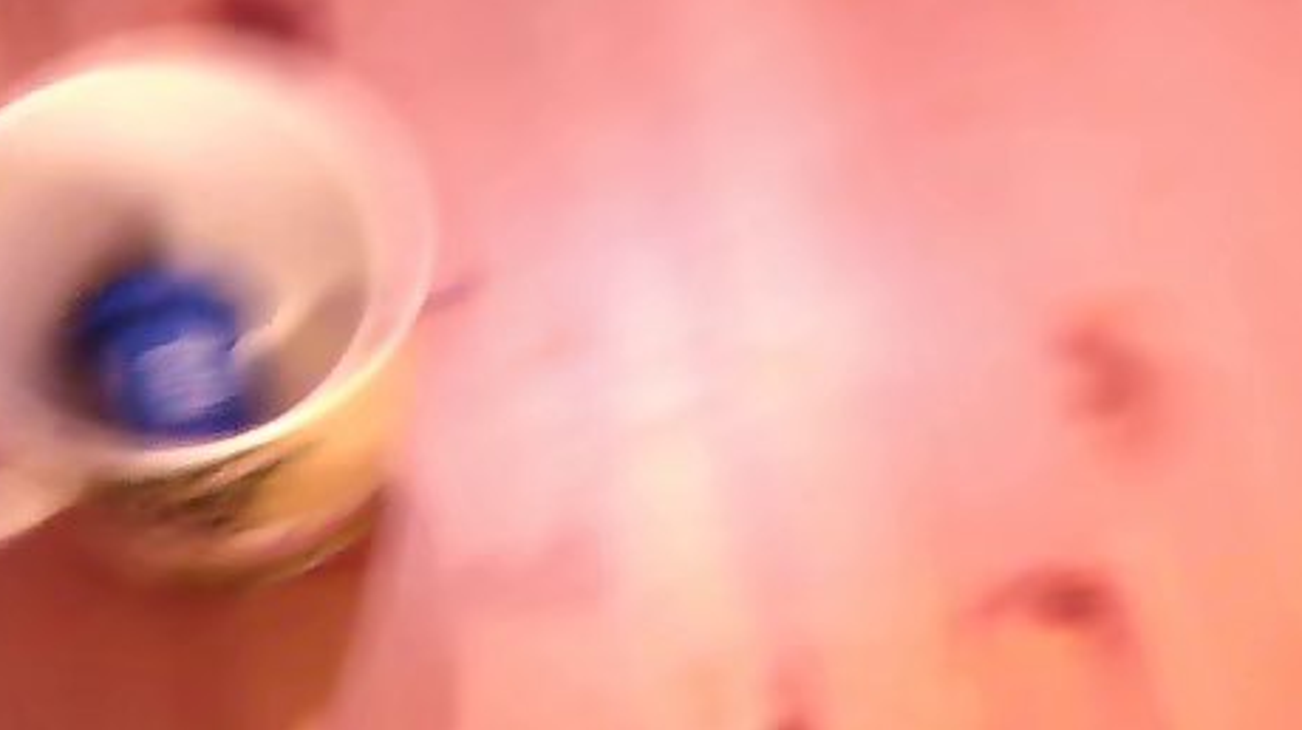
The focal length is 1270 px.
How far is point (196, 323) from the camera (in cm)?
27.2
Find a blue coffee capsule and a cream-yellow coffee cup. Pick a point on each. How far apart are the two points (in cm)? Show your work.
Blue coffee capsule: at (159, 332), depth ≈ 27.1 cm
Cream-yellow coffee cup: at (227, 154), depth ≈ 25.3 cm
Offset in the image plane ≈ 3.9 cm
Depth offset = 27.1 − 25.3 = 1.8 cm
Total distance = √(offset in the image plane² + depth offset²) = √(3.9² + 1.8²) = 4.3 cm
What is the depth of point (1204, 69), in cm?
43.7
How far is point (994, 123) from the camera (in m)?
0.408
